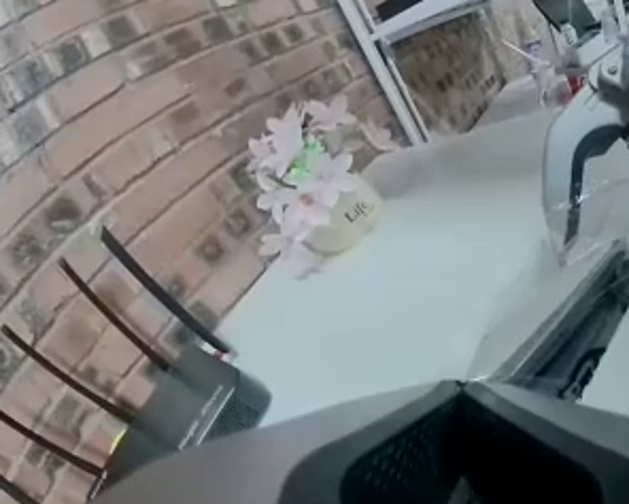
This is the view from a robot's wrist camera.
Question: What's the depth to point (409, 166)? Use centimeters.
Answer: Point (409, 166) sits about 58.0 centimeters away.

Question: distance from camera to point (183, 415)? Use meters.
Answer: Maybe 0.329 meters.

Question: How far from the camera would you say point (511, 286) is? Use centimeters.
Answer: Approximately 23.2 centimeters.

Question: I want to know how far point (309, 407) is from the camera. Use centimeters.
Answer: It's about 29.3 centimeters away.

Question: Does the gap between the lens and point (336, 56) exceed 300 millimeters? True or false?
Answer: true

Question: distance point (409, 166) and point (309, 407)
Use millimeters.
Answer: Approximately 454 millimeters.

